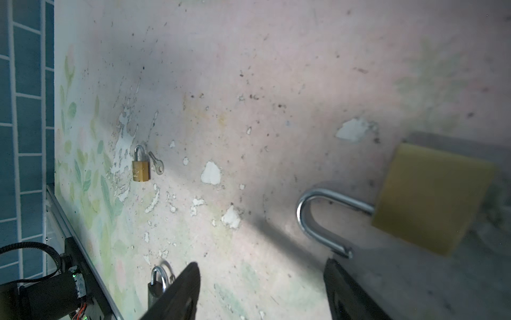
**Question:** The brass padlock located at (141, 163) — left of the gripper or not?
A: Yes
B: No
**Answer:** A

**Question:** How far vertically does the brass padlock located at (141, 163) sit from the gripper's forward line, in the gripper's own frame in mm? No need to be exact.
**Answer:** up by 9 millimeters

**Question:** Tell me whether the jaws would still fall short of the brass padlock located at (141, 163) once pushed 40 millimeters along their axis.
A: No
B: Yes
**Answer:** B

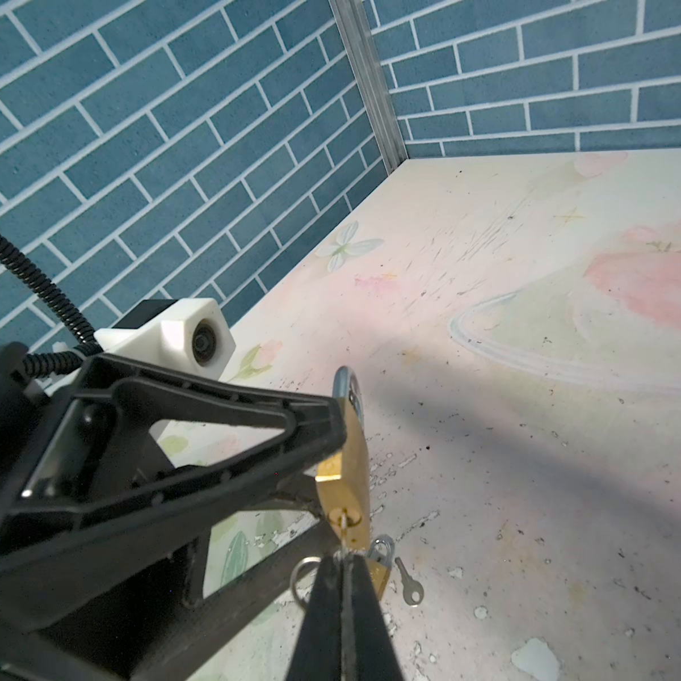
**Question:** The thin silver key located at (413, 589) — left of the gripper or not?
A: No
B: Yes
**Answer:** A

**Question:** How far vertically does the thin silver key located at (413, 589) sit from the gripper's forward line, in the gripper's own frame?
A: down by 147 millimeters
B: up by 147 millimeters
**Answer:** A

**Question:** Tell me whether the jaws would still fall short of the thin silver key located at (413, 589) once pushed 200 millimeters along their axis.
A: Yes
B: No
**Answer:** B

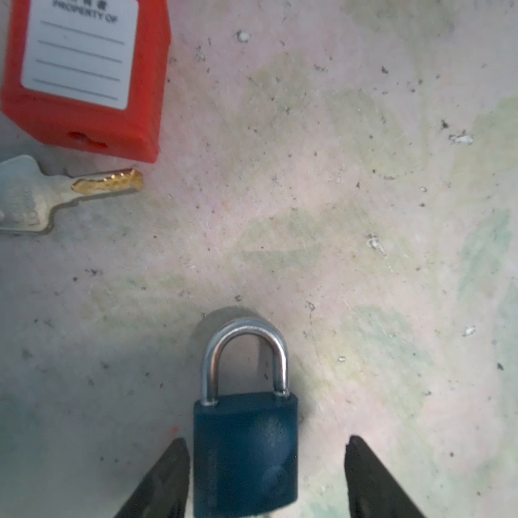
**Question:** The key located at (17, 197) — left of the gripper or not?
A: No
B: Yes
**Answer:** B

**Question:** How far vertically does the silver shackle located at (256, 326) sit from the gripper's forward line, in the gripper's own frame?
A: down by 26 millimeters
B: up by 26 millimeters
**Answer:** B

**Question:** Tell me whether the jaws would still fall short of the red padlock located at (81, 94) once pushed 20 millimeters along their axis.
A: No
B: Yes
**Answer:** B

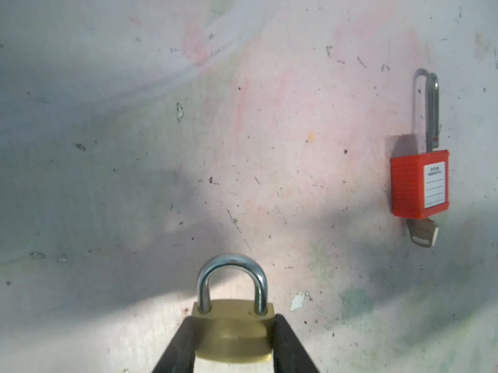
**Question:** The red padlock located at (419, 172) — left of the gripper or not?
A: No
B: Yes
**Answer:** A

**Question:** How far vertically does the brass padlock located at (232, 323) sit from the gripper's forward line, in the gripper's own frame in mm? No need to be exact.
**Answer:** up by 9 millimeters

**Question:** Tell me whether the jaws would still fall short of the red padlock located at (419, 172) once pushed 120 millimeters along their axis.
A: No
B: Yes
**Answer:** A

